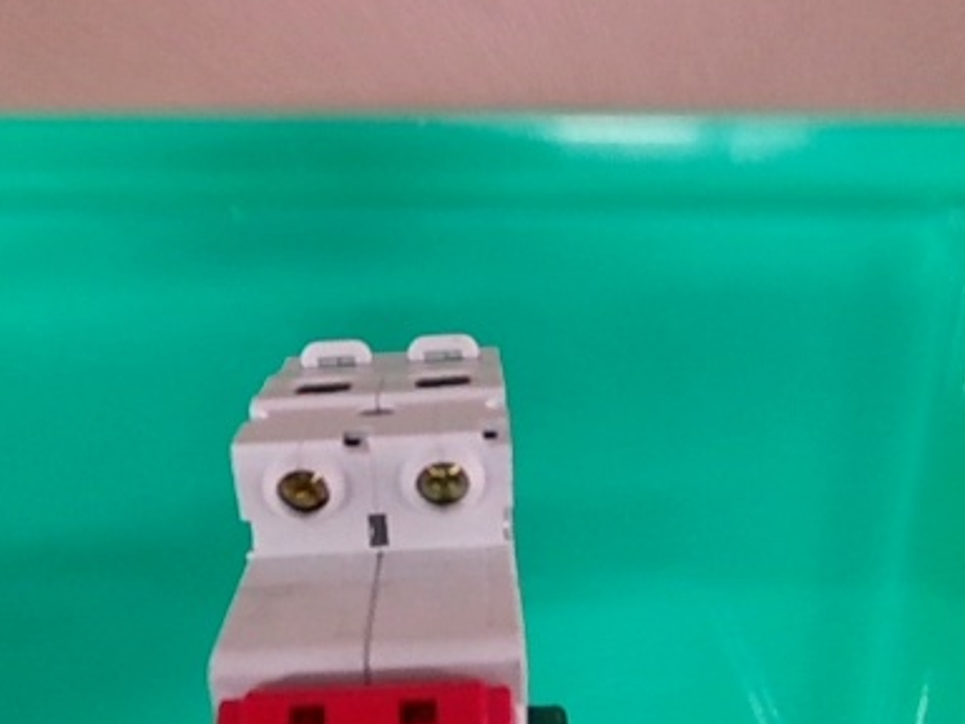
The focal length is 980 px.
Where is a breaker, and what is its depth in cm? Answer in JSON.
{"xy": [378, 624], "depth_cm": 11.5}
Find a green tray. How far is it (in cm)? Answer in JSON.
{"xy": [843, 448], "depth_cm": 24.8}
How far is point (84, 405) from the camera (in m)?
0.240
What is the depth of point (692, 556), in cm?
25.7
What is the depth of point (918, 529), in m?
0.251
